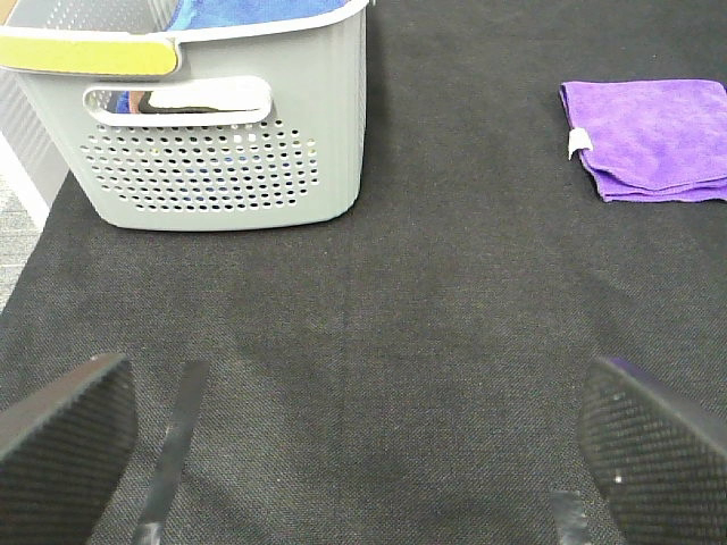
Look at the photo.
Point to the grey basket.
(295, 108)
